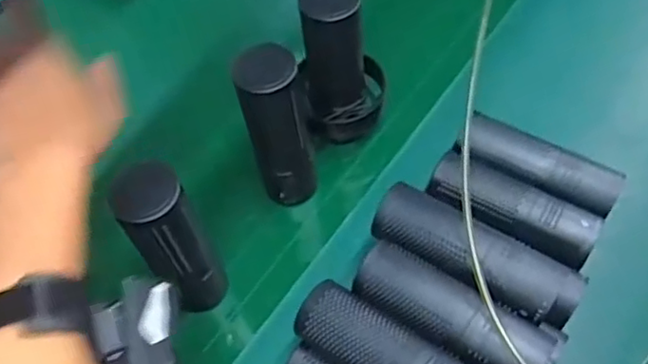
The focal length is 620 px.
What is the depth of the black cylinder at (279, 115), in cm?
56.6
